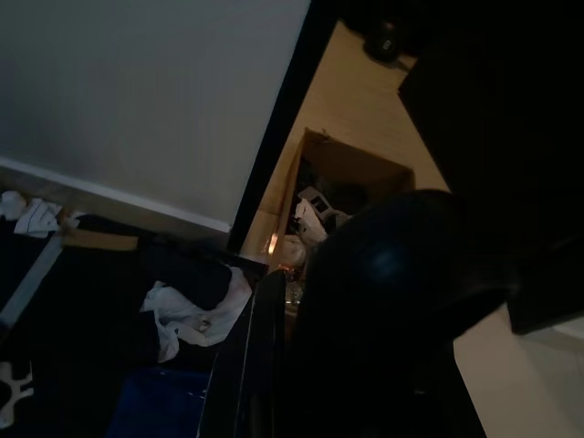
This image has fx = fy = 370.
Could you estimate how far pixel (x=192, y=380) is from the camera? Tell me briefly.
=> The camera is 62.4 centimeters from pixel (x=192, y=380).
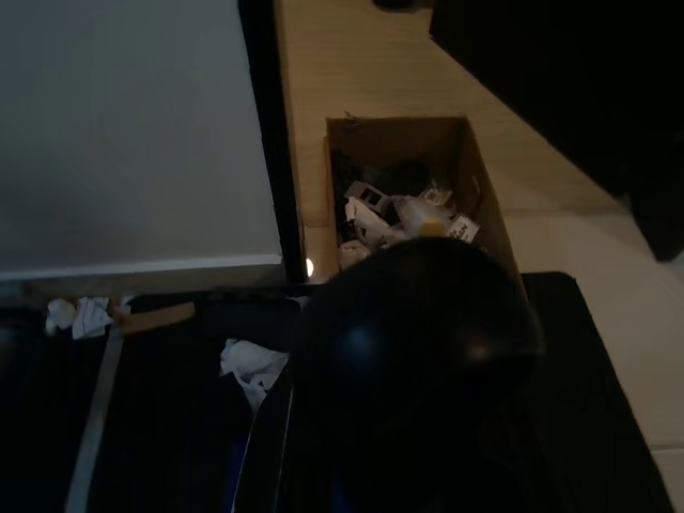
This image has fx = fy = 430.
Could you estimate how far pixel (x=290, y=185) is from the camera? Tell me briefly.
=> The camera is 58.5 centimeters from pixel (x=290, y=185).
